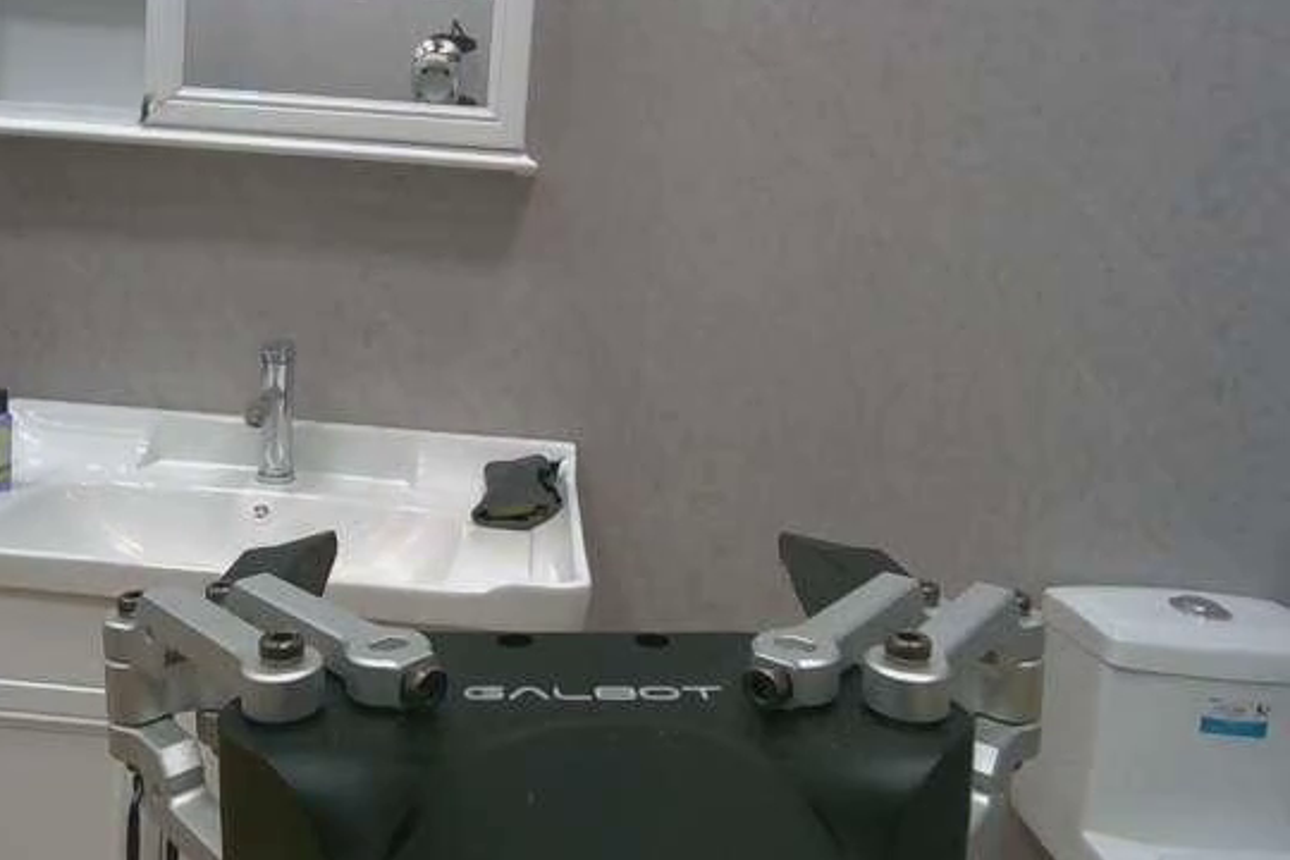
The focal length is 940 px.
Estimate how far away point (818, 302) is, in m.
1.254
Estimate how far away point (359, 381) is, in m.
1.303
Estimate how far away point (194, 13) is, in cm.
116.4
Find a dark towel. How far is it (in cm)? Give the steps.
Pixel: (521, 498)
Edges: (486, 492), (560, 492)
Span in pixels = 560 - 486 = 74 px
Physical span ≈ 9.2 cm
Depth = focal length * physical span / span in pixels = 940 * 9.2 / 74 = 116.9 cm
